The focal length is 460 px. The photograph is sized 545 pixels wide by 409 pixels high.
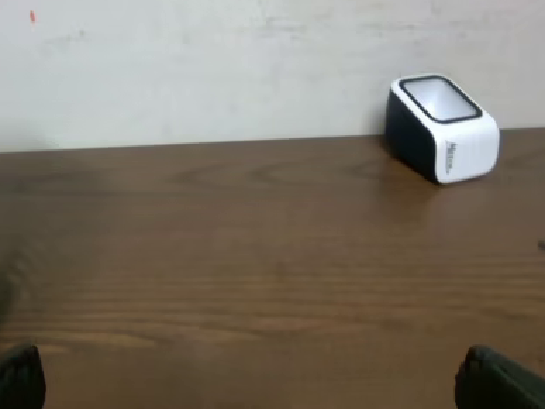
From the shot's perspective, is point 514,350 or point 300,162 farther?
point 300,162

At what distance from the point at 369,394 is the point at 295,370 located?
4.8cm

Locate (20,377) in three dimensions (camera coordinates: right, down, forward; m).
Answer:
(-0.049, 0.034, 0.085)

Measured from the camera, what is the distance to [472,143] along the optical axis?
19.75 inches

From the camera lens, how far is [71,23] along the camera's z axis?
53.0cm

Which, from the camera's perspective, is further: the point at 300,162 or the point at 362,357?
the point at 300,162

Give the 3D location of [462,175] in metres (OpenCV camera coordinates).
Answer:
(0.209, -0.032, 0.516)

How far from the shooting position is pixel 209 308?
34.9cm

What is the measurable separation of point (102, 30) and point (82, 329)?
373 mm

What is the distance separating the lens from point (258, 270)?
0.390 m

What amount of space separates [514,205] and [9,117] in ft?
2.012

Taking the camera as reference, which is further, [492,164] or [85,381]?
[492,164]

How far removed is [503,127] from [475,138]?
0.656ft

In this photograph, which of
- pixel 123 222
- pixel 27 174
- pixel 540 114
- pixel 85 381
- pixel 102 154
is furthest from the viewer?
pixel 540 114

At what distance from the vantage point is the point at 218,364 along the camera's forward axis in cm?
30.3

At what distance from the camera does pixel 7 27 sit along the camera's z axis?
0.526 m

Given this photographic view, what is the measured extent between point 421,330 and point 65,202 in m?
0.379

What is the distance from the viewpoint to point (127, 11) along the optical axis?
53.2 centimetres

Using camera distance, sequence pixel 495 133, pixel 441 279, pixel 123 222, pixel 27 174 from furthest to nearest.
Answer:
pixel 27 174
pixel 495 133
pixel 123 222
pixel 441 279

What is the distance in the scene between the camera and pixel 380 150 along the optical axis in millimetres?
601

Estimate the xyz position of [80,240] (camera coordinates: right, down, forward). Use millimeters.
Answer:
(-183, 34, 426)

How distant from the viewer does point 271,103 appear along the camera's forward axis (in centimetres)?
60.7

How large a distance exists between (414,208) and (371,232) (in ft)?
0.226
